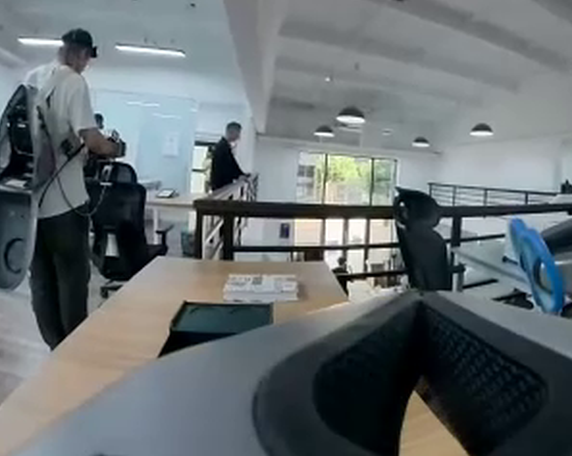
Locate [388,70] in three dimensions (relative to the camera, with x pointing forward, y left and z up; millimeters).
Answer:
(5027, -1872, 3161)

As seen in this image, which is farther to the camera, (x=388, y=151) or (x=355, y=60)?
(x=388, y=151)

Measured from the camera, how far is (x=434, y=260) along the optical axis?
103.6 cm

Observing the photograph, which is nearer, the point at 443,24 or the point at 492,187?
the point at 443,24

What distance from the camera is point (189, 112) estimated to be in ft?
18.97

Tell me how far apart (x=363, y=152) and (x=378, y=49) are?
2.33 meters

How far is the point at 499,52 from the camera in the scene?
139.71 inches

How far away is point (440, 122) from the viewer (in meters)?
5.91

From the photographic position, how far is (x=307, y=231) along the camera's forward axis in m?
7.72

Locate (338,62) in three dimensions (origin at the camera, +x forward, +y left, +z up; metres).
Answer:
(5.098, -0.828, 3.207)

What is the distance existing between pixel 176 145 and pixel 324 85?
10.819ft

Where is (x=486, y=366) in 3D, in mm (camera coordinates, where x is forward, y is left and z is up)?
(68, -51, -43)

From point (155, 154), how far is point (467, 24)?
609.8 centimetres

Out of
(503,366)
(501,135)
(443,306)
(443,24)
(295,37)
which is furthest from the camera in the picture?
(501,135)

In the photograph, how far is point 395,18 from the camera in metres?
3.45

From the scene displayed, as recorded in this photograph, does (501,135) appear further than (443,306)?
Yes

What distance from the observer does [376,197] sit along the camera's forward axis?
6217 millimetres

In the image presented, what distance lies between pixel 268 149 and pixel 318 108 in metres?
1.44

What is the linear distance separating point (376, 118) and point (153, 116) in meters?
4.62

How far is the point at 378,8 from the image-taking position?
3294mm

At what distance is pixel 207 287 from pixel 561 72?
21.294ft

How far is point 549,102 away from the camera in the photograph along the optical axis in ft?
12.52

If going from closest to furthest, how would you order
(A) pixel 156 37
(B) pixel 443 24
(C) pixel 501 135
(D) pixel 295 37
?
(B) pixel 443 24 < (D) pixel 295 37 < (C) pixel 501 135 < (A) pixel 156 37
